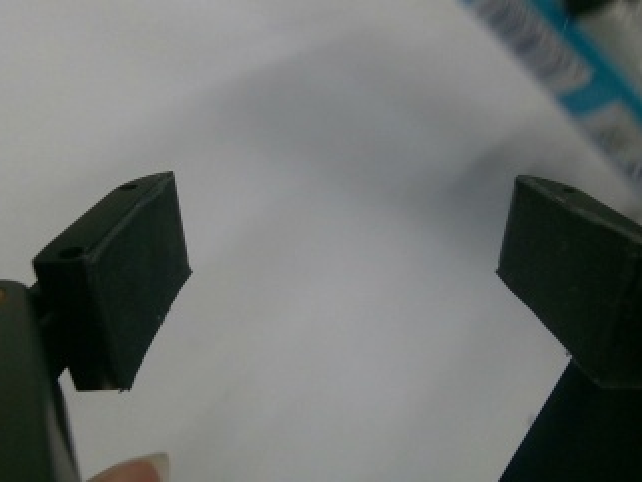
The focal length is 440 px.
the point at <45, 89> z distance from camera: 0.226 m.
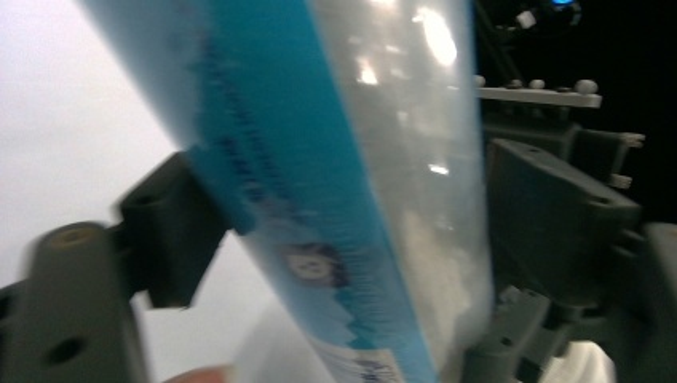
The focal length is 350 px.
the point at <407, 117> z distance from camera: 0.067 m.
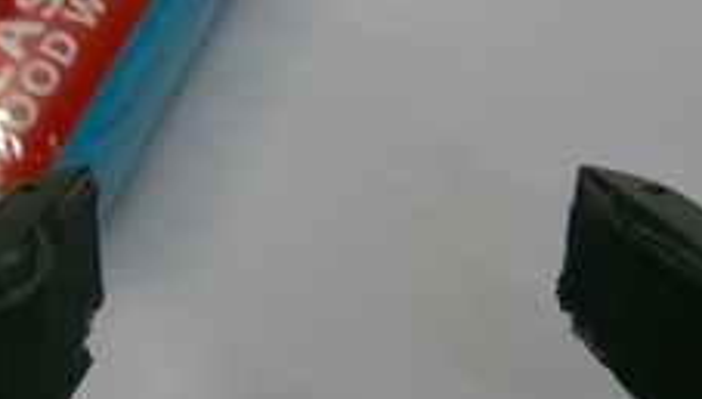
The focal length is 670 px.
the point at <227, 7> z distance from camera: 0.243 m.
